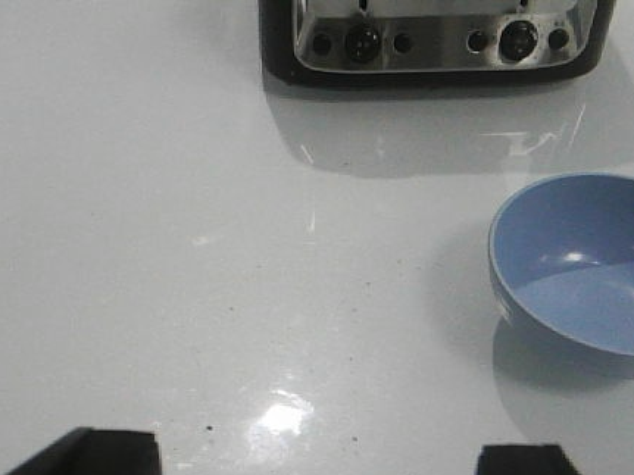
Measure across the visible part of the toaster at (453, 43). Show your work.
True size ~ 25.9 cm
Edge pixels: (261, 43), (603, 43)
Size in pixels = 603 - 261 = 342 px
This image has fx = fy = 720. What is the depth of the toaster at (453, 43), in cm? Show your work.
Depth = focal length * true size / size in pixels = 720 * 25.9 / 342 = 54.5 cm
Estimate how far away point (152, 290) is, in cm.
44.8
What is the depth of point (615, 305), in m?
0.432
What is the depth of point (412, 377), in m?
0.407
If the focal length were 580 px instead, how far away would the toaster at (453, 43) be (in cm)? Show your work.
Depth = focal length * true size / size in pixels = 580 * 25.9 / 342 = 43.9 cm
